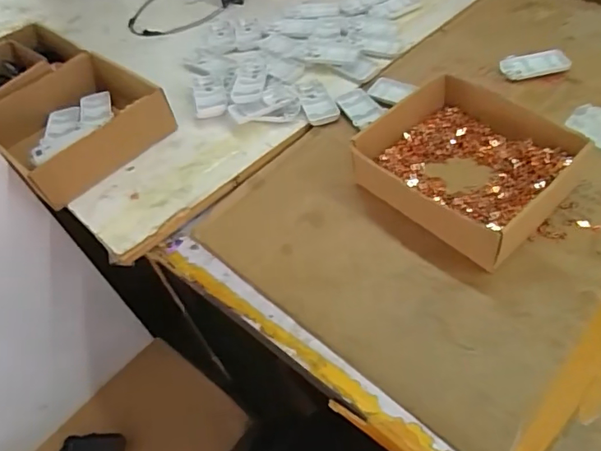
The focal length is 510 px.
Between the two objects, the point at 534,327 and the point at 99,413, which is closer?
the point at 534,327

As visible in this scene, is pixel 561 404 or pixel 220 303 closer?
pixel 561 404

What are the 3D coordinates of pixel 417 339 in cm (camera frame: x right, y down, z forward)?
(11.7, 11.4, 50.0)

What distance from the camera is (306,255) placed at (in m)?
0.59

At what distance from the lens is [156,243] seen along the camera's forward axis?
632 mm

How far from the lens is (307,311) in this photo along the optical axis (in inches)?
21.41

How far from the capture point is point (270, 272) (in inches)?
23.10

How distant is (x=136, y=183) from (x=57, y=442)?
509mm

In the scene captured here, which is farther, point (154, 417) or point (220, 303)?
point (154, 417)

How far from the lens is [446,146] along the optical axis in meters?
0.64

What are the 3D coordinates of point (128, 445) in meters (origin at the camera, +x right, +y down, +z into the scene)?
(-0.293, 0.376, 0.884)

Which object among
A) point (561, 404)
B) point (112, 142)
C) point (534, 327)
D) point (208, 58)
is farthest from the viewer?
point (208, 58)

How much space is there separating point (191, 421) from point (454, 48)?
770mm

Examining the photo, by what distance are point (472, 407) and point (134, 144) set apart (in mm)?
545

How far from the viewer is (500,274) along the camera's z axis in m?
0.53

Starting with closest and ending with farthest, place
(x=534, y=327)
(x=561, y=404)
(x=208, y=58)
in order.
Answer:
(x=561, y=404)
(x=534, y=327)
(x=208, y=58)

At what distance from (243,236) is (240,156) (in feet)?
0.39

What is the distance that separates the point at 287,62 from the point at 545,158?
42.1 centimetres

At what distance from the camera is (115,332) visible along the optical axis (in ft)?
3.06

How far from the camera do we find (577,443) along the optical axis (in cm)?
41.0

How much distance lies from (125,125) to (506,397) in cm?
56.3

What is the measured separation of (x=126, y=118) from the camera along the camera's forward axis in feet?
2.25

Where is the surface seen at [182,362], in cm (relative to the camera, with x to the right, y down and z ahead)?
(-22.3, 26.0, 97.7)
